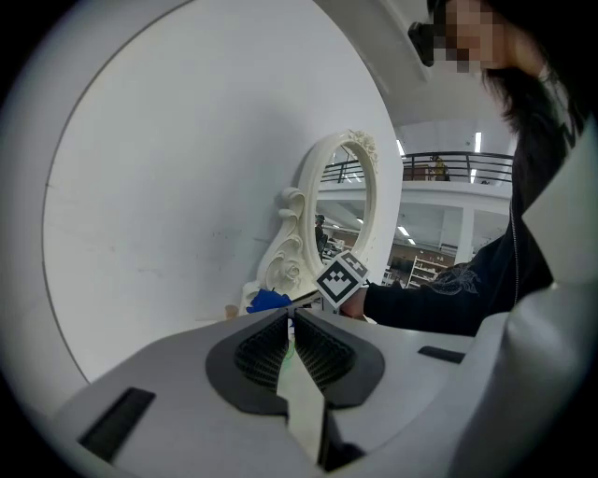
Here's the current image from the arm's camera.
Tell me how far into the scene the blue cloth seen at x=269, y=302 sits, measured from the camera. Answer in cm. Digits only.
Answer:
31
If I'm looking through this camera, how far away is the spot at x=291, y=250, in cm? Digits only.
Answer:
41
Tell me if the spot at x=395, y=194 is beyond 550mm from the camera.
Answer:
yes
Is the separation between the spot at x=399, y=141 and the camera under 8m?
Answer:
yes
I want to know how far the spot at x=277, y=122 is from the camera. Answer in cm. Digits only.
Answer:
36
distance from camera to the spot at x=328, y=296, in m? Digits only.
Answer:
0.22
